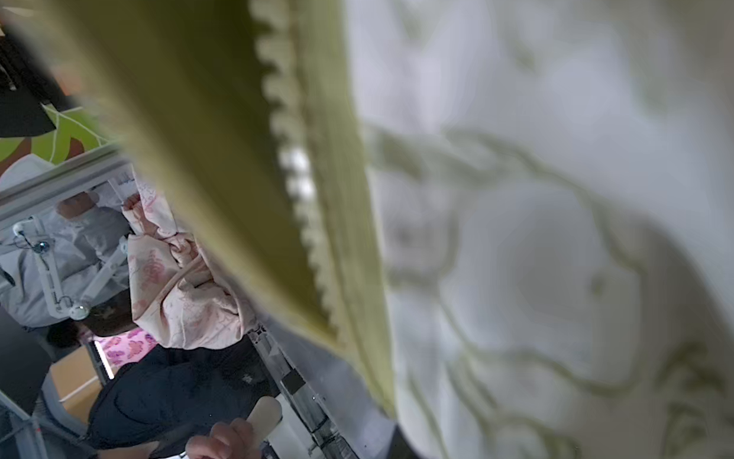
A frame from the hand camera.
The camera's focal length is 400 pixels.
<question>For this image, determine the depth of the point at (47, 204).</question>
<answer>63.7 cm.</answer>
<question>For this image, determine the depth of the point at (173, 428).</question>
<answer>106.9 cm.</answer>
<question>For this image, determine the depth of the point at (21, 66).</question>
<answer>31.4 cm.</answer>
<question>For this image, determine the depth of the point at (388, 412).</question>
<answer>6.8 cm.</answer>
